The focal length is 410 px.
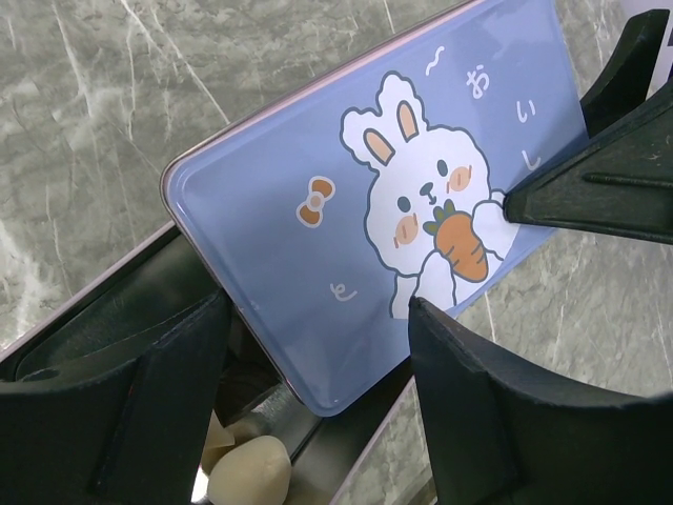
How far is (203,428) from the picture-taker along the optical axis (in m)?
0.122

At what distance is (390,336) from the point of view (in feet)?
0.556

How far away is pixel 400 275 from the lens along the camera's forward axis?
17.0cm

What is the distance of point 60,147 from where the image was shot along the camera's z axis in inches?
6.79

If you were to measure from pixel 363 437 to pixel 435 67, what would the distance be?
0.498ft

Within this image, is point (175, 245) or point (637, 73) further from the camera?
point (637, 73)

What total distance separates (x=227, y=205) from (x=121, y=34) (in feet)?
0.410

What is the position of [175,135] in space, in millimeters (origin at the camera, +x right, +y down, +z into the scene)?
(-77, -58, 197)

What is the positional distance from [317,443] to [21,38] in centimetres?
22.0

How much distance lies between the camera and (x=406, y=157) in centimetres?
16.4

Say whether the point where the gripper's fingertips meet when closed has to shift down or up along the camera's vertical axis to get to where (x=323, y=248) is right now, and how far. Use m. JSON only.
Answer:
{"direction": "up", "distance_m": 0.020}

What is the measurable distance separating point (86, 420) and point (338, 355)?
0.338 ft

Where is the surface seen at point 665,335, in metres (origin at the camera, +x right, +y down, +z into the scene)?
(0.317, 0.077, 0.391)

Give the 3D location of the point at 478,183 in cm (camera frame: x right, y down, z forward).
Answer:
(6.4, -3.2, 18.3)

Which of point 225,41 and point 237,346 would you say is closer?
point 237,346

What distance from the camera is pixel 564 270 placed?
0.330 metres

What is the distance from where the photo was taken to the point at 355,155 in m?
0.154

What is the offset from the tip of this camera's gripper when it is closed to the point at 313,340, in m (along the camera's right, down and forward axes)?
(-0.002, 0.014, 0.005)

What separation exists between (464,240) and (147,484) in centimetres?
14.7

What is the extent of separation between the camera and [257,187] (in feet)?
0.454

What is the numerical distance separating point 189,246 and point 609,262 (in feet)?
1.178

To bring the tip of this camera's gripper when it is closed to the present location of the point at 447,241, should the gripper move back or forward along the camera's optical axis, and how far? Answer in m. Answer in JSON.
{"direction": "forward", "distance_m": 0.029}

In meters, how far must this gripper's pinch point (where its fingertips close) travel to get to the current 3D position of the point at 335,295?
0.010

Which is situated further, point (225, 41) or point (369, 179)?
point (225, 41)

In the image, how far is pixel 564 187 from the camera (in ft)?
0.592

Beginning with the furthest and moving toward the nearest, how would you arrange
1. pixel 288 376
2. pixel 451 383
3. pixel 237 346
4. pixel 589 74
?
pixel 589 74, pixel 237 346, pixel 288 376, pixel 451 383

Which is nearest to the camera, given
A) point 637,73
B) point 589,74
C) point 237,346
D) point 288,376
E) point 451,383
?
point 451,383
